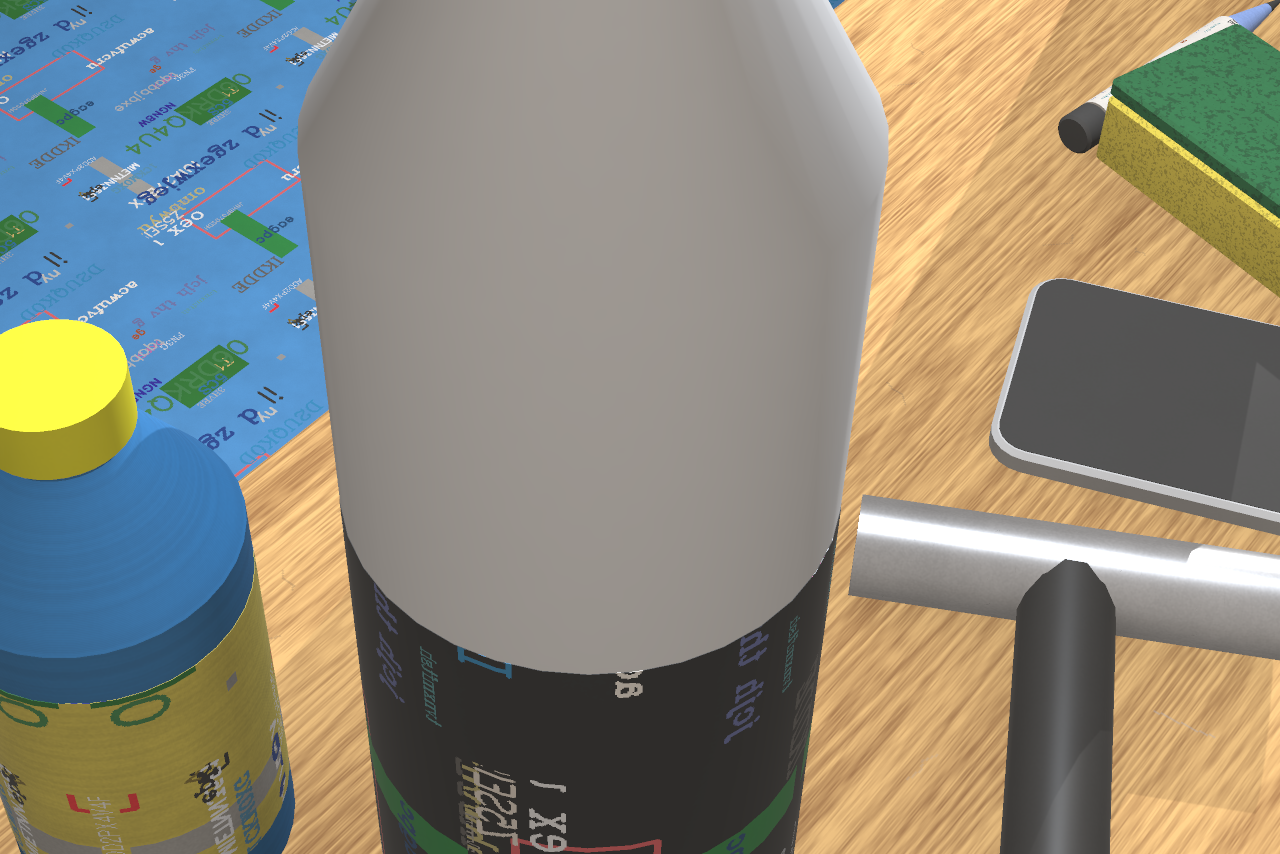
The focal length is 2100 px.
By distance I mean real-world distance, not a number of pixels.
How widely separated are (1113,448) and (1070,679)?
3.86 inches

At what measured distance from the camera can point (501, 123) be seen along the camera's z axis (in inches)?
10.89

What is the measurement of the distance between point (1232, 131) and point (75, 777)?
0.396 metres

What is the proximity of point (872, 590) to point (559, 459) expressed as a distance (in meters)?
0.248

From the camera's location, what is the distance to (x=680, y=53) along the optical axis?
10.79 inches

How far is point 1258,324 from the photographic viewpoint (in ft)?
2.018

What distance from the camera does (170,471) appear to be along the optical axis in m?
0.412

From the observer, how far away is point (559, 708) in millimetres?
346

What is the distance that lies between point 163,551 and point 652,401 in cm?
15.0

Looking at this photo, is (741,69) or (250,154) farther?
(250,154)

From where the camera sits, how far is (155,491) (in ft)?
1.337

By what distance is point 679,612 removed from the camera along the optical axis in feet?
1.088

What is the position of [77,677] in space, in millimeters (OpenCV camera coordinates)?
(-109, 49, 409)

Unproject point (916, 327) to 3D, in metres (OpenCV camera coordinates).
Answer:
(0.082, -0.030, 0.623)

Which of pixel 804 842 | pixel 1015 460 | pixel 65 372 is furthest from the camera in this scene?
pixel 1015 460

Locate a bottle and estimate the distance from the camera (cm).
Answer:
[126,621], 40.5 cm

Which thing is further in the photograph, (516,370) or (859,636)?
(859,636)

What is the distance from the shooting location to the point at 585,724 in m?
0.349
